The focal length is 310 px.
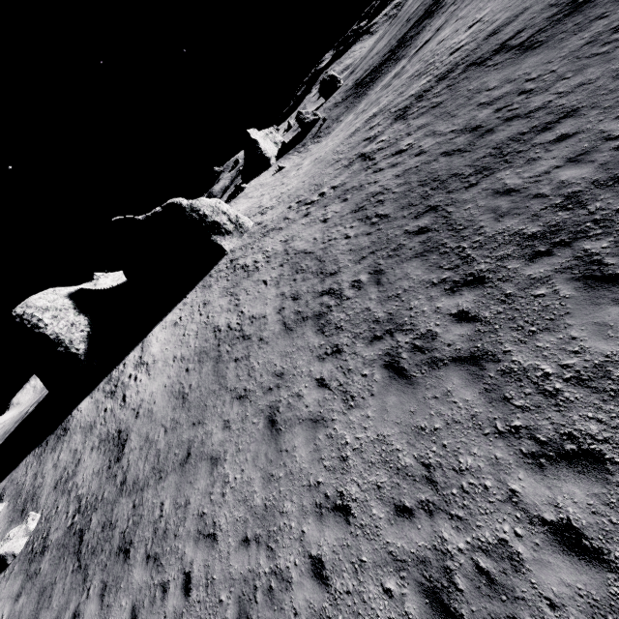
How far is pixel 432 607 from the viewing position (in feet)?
14.3

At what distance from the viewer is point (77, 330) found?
70.9 feet

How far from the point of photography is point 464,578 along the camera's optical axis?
14.1ft

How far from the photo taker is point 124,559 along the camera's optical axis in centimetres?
966

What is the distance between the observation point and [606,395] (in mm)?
4449

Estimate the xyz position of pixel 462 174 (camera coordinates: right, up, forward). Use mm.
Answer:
(5150, 4533, 10398)

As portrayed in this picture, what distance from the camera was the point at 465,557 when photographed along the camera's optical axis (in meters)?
4.44

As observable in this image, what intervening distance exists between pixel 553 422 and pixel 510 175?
7114 mm

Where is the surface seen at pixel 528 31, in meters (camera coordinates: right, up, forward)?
(9.46, 12.00, 13.36)

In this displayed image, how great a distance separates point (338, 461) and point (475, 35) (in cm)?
2453

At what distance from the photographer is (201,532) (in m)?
8.30

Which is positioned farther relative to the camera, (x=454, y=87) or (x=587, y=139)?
(x=454, y=87)

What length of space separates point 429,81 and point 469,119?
9.45 meters

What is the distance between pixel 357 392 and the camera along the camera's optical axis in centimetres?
775

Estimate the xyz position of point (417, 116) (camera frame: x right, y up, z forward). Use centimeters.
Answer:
(584, 1045, 1677)

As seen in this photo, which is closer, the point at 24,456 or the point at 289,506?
the point at 289,506

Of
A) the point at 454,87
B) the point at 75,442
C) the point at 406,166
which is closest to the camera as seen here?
the point at 406,166

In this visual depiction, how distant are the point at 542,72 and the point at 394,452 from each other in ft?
44.4

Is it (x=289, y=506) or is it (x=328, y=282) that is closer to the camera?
(x=289, y=506)

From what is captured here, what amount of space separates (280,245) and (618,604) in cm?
1779

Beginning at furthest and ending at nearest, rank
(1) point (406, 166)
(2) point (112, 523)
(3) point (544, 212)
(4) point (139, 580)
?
1. (1) point (406, 166)
2. (2) point (112, 523)
3. (4) point (139, 580)
4. (3) point (544, 212)

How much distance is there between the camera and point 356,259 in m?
11.9

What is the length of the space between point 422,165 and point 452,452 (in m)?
11.4
